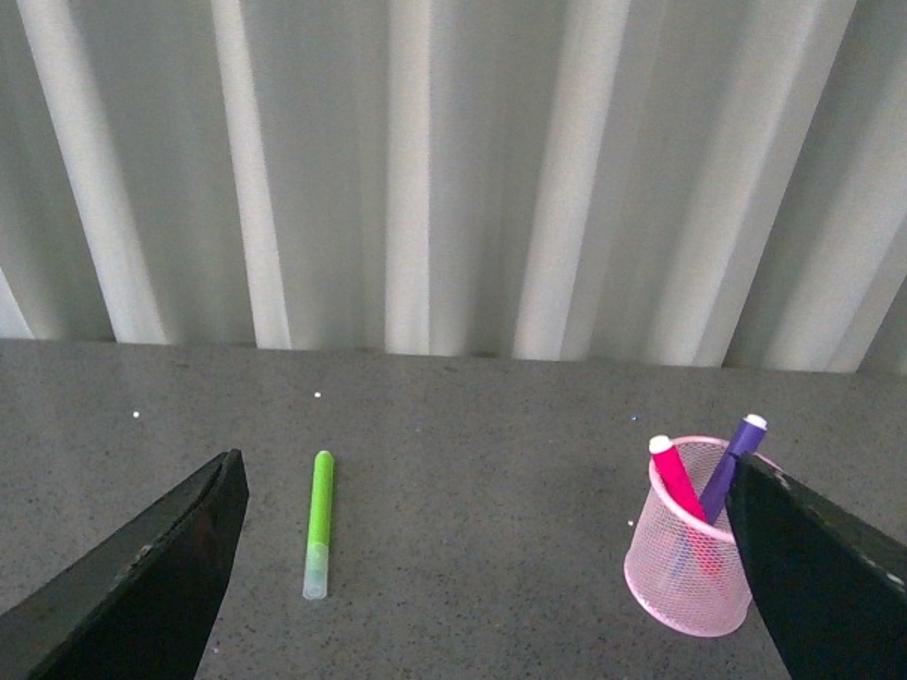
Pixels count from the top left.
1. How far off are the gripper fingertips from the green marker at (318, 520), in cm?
~36.7 cm
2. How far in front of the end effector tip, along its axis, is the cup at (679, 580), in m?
~0.174 m
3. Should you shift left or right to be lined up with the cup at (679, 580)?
right
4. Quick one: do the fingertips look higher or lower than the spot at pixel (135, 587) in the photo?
higher
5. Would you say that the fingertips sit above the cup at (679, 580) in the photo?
yes
